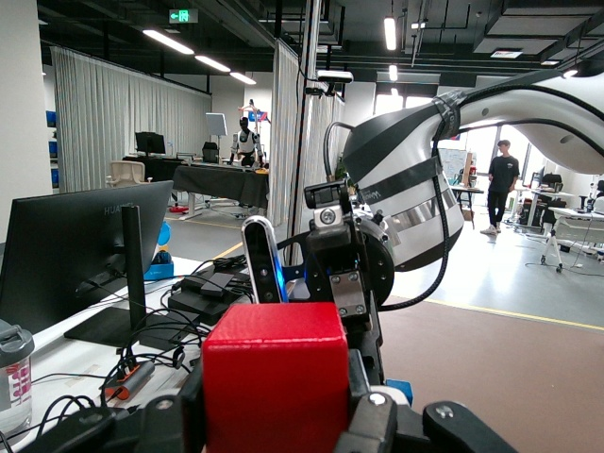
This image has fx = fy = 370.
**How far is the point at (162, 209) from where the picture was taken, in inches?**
I'd estimate 45.8 inches.

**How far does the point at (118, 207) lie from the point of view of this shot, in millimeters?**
The camera is 930 millimeters from the point at (118, 207).

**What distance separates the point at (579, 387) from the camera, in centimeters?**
Approximately 89.1 centimeters.

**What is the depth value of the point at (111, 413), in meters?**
The point at (111, 413) sits about 0.111 meters away.

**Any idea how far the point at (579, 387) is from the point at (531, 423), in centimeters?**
Straight line: 25.2 centimeters.

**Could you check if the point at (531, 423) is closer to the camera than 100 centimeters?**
Yes

